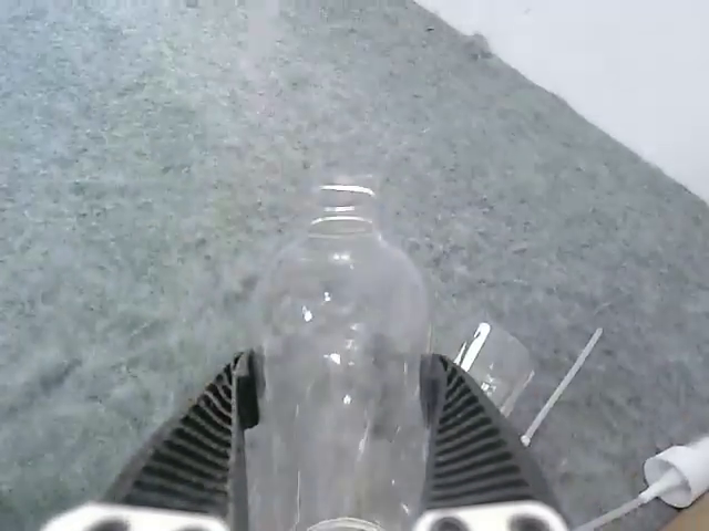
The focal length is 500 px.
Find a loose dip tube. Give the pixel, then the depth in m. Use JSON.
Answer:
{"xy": [562, 386], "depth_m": 0.272}

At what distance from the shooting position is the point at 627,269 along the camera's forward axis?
341 millimetres

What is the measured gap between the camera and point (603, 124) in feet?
1.493

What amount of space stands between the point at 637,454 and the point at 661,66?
1.019 ft

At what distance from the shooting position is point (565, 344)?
0.955 feet

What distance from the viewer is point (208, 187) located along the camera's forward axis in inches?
12.69

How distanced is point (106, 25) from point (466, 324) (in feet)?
1.277

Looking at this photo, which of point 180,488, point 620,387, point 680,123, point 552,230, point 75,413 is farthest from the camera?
point 680,123

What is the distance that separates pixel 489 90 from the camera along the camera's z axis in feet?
1.515

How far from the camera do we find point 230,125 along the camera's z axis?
0.367 meters

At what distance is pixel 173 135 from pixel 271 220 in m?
0.104

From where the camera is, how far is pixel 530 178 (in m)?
0.388

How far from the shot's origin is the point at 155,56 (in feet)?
1.331

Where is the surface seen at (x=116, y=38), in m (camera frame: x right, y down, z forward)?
(-0.205, -0.189, 0.414)

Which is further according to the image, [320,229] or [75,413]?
[320,229]

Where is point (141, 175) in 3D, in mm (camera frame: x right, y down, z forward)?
(-143, -58, 319)

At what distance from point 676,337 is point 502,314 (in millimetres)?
112

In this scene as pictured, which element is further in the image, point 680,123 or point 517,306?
point 680,123

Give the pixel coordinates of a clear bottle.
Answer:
[338, 354]
